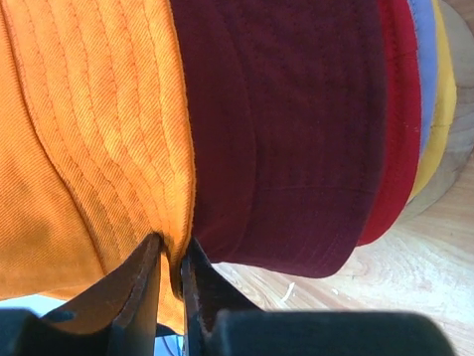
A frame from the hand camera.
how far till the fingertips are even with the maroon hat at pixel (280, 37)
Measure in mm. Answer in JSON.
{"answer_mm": 57}
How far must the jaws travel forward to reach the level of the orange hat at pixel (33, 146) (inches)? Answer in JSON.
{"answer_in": 0.9}
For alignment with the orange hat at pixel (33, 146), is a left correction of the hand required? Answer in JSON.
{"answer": true}
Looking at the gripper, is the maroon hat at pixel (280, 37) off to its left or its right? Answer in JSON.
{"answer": "right"}
